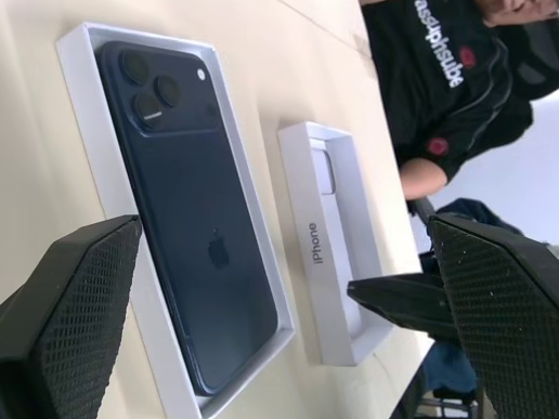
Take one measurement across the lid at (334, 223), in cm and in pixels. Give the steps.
Actual size: about 18.1 cm
Edge pixels: (315, 123), (361, 361)
Size in pixels = sqrt((361 - 315)^2 + (361 - 123)^2) = 242 px
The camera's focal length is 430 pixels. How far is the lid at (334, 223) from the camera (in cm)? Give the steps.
Depth = focal length * actual size / size in pixels = 430 * 18.1 / 242 = 32.2 cm
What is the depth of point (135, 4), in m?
0.220
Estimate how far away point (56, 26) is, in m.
0.174
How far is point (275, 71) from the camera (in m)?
0.344
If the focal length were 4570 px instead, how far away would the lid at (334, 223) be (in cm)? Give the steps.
Depth = focal length * actual size / size in pixels = 4570 * 18.1 / 242 = 341.8 cm
